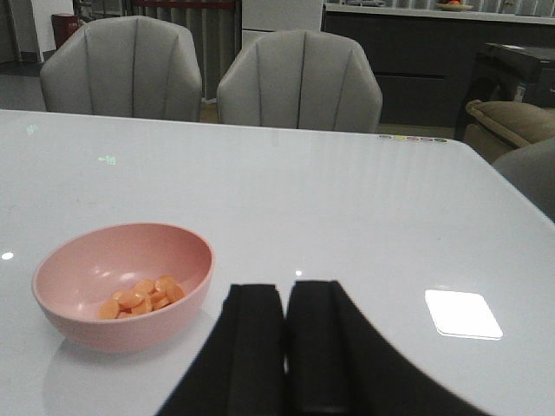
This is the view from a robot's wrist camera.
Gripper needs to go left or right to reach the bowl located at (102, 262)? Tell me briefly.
Pretty sure it's left.
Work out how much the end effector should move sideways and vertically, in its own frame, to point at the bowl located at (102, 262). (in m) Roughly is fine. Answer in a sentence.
It's 0.15 meters left and 0.11 meters down in the gripper's frame.
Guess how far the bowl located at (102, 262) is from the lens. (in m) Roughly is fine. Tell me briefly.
The camera is 0.37 meters from the bowl located at (102, 262).
